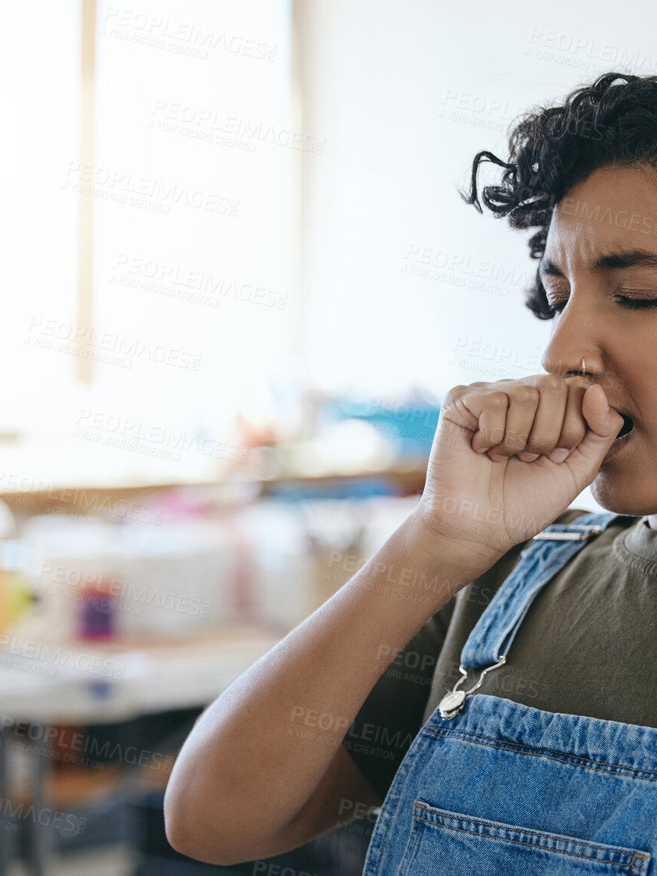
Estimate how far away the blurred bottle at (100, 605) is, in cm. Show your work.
Edge pixels: (99, 578), (97, 642)
Actual size ≈ 14.7 cm
Size in pixels = sqrt((99 - 97)^2 + (642 - 578)^2) = 64 px
Focal length ≈ 1120 px
Depth = focal length * actual size / size in pixels = 1120 * 14.7 / 64 = 257.2 cm
